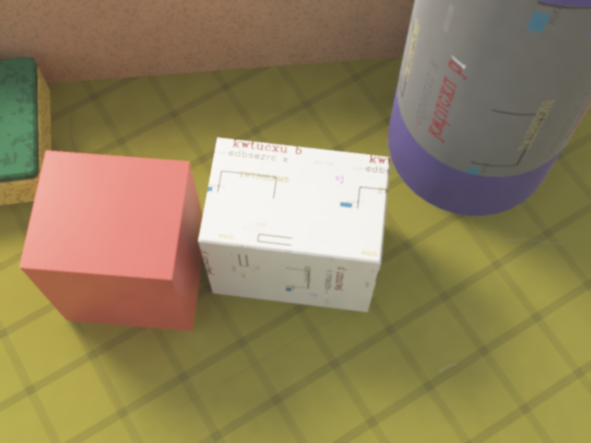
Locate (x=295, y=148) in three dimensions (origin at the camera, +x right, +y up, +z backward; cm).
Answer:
(0.0, 2.8, -32.0)

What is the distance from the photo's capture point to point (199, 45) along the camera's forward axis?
0.387 meters

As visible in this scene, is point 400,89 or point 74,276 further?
point 400,89

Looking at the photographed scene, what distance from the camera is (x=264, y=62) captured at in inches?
15.90

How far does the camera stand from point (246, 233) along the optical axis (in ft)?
1.006

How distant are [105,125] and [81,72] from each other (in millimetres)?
29

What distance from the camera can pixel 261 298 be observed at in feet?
1.180

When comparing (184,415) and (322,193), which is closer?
(322,193)

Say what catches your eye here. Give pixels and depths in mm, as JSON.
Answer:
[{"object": "box", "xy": [295, 223], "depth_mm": 308}]

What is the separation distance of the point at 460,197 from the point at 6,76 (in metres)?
0.206

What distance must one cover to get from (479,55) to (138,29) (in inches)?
6.53

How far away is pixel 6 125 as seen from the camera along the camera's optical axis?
36.2 centimetres

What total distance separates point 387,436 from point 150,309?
4.25 inches

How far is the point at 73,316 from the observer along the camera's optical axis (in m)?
0.350

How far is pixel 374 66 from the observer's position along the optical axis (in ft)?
1.337

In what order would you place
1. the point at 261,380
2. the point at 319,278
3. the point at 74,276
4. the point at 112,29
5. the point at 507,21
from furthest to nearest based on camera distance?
the point at 112,29, the point at 261,380, the point at 319,278, the point at 74,276, the point at 507,21

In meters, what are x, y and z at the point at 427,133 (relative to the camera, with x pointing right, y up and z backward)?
(0.052, 0.035, -0.334)

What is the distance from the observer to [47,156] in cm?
31.4
